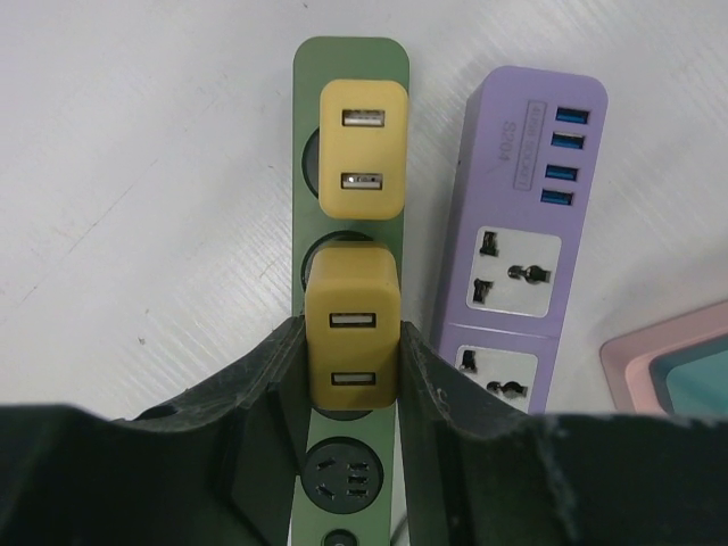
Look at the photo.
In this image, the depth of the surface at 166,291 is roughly 8.5 inches.
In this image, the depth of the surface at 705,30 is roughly 7.4 inches.
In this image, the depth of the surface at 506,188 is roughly 6.8 inches.
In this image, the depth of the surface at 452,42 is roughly 7.5 inches.
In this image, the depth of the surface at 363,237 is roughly 7.0 inches.
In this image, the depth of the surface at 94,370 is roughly 8.8 inches.
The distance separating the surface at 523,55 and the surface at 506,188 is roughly 2.6 inches.
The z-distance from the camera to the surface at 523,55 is 7.5 inches.
